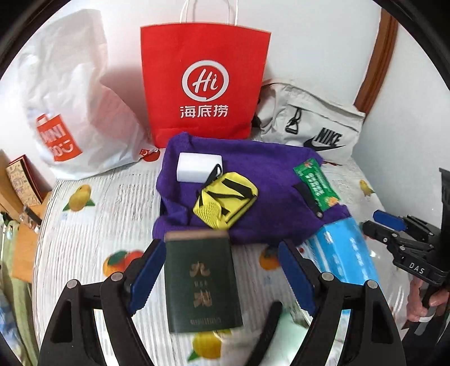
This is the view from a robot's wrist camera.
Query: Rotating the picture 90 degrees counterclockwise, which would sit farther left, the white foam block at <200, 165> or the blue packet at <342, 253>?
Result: the white foam block
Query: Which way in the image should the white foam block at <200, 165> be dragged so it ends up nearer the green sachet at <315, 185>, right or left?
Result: right
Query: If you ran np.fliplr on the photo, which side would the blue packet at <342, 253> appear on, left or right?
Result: left
